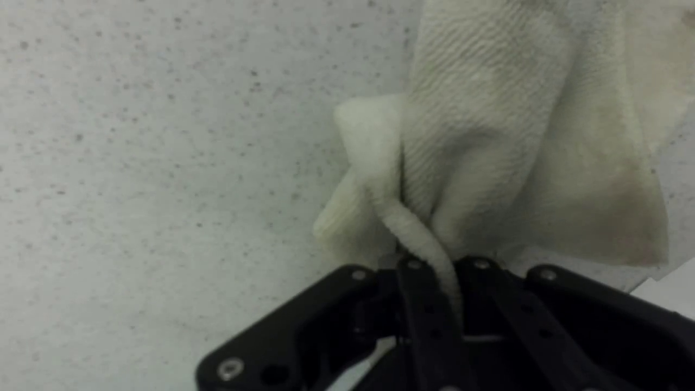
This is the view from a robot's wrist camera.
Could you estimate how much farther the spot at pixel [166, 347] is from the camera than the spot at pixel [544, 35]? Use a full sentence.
Subtracting the depth of the spot at pixel [544, 35] from that of the spot at pixel [166, 347] gives 8.3 centimeters.
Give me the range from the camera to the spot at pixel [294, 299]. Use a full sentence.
The range from the camera to the spot at pixel [294, 299] is 10.9 centimeters.
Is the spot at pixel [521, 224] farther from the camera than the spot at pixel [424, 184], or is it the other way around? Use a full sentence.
Comparing how far the spot at pixel [521, 224] and the spot at pixel [424, 184] are from the camera, the farther is the spot at pixel [521, 224].
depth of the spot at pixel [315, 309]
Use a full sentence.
The estimated depth of the spot at pixel [315, 309] from the camera is 10.4 centimeters.
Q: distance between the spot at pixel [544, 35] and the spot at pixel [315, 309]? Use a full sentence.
The Euclidean distance from the spot at pixel [544, 35] to the spot at pixel [315, 309] measures 11.1 centimeters.
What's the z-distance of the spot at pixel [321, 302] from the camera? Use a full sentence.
The spot at pixel [321, 302] appears at a camera distance of 10.6 centimeters.
